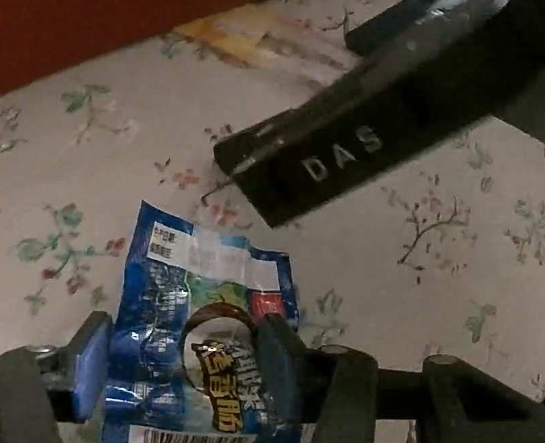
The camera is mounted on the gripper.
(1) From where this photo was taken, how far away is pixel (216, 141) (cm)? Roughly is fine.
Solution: Around 21 cm
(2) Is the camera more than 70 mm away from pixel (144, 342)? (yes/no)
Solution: Yes
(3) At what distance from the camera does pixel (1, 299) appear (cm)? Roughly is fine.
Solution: Around 16 cm
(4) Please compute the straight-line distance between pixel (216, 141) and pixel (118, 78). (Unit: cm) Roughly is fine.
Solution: Around 5 cm
